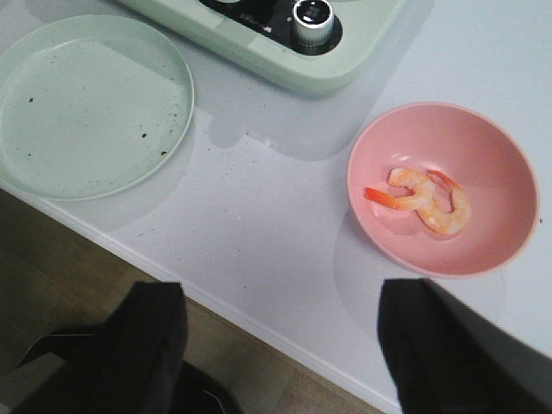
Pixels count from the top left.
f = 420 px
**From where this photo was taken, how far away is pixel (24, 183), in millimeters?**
352

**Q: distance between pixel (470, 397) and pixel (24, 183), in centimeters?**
37.0

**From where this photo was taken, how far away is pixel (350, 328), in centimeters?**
32.3

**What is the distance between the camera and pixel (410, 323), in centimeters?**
9.2

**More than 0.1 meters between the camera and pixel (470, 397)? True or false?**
False.

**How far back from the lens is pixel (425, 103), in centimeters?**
32.2

